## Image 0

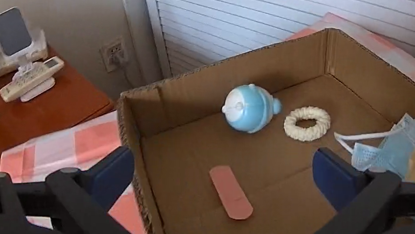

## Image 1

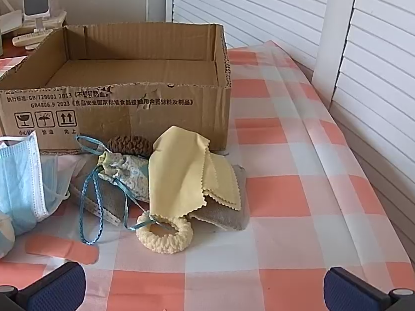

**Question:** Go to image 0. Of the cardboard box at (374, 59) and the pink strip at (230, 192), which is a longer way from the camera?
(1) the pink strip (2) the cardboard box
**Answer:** 2

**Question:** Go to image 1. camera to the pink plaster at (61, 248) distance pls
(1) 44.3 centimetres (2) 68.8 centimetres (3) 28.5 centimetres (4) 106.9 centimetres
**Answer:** 3

